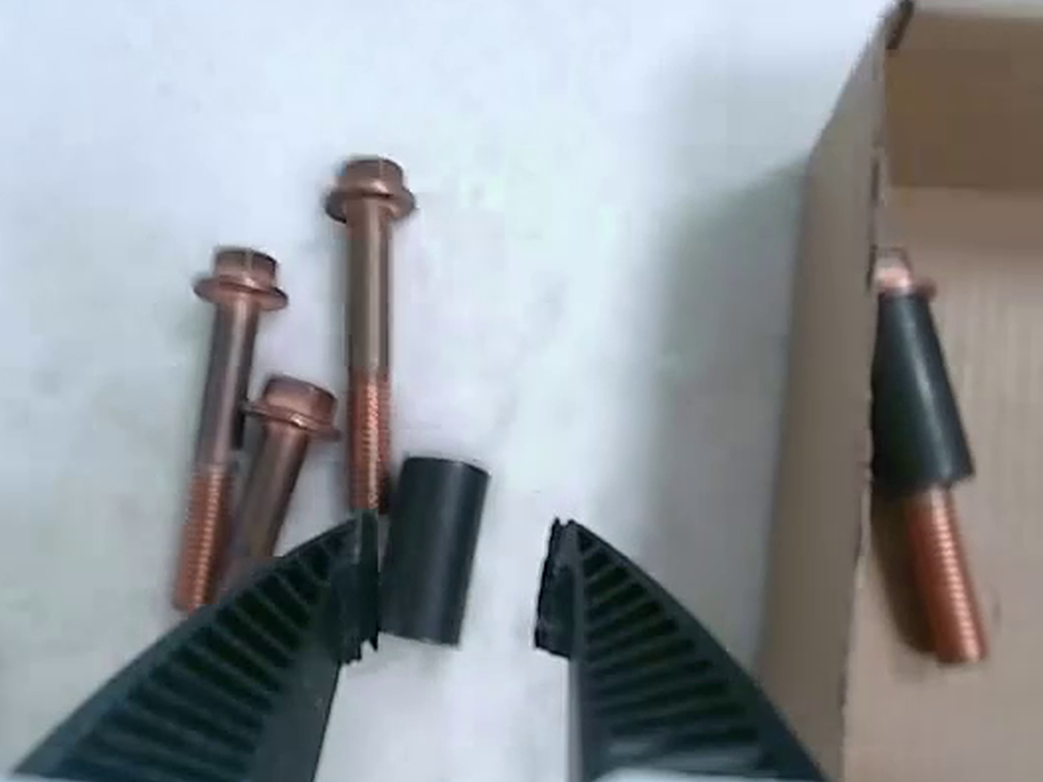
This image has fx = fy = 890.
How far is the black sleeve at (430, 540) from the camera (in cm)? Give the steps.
Physical size ≈ 3.5 cm
Opposite edges: (413, 639), (445, 457)
Apparent size = √((445 − 413)² + (639 − 457)²) = 185 px
Depth = focal length × physical size ÷ apparent size = 890 × 3.5 ÷ 185 = 16.8 cm
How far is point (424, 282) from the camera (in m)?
0.196
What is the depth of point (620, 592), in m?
0.112
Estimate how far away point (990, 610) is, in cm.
16.7
